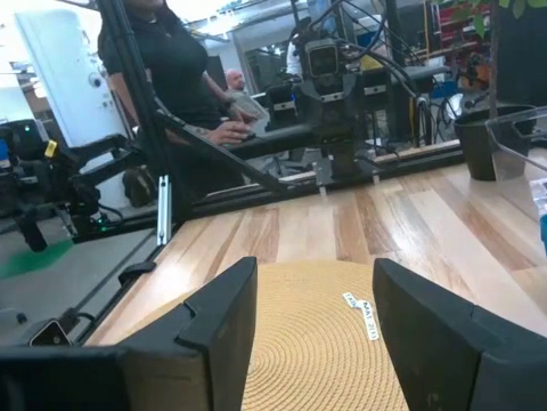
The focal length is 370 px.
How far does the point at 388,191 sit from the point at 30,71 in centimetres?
452.3

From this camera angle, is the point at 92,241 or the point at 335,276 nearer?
the point at 335,276

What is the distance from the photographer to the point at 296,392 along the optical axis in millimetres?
301

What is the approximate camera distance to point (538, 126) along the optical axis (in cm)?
58.1

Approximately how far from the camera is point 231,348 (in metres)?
0.073

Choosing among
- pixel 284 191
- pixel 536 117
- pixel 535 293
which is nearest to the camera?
pixel 535 293

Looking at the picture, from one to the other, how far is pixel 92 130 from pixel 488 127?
14.771ft

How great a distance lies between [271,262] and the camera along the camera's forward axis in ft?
1.740

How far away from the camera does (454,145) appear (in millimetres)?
764

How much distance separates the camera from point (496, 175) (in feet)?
1.901

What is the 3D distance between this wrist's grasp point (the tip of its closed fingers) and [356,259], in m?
0.384

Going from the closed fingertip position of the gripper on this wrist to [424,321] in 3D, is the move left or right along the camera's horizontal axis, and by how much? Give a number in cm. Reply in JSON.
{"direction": "right", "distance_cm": 1.8}

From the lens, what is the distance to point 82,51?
426.1 cm

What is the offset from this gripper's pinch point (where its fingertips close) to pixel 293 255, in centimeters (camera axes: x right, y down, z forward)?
(1.6, 5.2, 42.4)

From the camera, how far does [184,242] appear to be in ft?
2.296

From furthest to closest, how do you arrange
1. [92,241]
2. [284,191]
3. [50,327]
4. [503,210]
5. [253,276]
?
[92,241] > [284,191] > [503,210] > [50,327] > [253,276]

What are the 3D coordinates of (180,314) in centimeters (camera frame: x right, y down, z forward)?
(-1.7, 2.0, 7.0)

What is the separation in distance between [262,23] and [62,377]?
12.786 ft

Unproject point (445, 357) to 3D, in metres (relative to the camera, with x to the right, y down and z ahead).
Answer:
(0.032, 0.029, 0.068)

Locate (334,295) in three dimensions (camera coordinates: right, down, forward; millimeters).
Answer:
(69, 101, 414)

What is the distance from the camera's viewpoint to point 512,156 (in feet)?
1.844

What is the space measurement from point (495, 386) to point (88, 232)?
3.023ft

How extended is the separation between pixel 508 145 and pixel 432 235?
0.688ft

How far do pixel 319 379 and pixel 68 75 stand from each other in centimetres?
471.9

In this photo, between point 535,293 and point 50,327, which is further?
point 50,327

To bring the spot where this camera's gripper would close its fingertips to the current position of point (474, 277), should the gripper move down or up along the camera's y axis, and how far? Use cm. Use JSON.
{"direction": "down", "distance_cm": 5.6}
